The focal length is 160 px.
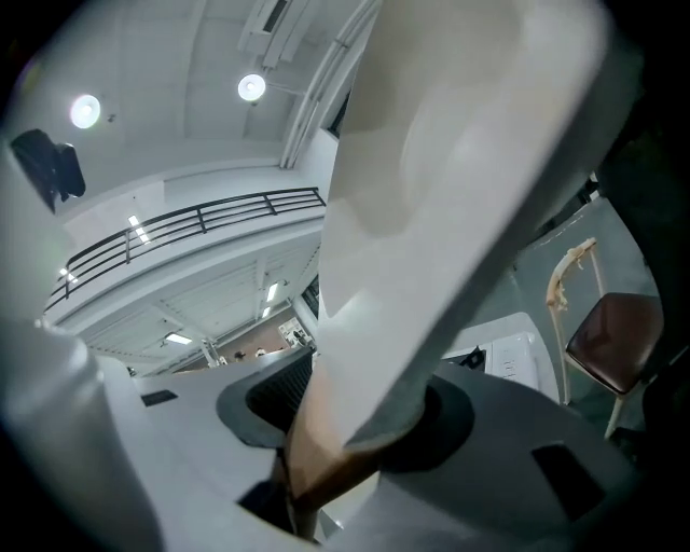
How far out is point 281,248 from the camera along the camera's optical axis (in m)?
2.63

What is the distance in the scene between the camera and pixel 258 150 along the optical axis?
338.5 centimetres

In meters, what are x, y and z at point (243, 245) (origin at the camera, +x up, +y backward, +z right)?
(0.366, -2.127, -1.489)

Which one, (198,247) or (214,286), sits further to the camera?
(214,286)

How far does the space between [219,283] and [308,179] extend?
3264 mm

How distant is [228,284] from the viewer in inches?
114.11

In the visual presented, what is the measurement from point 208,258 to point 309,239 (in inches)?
68.59

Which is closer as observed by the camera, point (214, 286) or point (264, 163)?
point (214, 286)

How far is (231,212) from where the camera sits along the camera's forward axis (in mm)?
2463

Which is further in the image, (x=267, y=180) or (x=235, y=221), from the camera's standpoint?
(x=267, y=180)

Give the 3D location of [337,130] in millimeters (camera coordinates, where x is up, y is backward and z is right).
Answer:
(3309, -3172, -184)

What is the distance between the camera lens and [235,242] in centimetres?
208.9

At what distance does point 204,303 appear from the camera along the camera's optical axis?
2.80 meters

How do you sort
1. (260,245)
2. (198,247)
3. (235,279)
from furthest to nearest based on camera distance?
(235,279) > (260,245) > (198,247)

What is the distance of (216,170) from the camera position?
2.77 metres

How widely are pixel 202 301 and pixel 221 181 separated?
8.320ft

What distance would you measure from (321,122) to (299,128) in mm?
552

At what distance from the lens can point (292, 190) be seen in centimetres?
340.8

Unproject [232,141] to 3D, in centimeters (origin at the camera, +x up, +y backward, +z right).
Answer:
(328.9, -300.5, -289.5)

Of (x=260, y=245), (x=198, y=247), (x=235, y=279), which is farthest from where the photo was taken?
(x=235, y=279)

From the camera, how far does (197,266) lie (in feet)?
5.52

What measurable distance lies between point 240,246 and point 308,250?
2.21 metres

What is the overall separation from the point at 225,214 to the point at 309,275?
338.3 centimetres
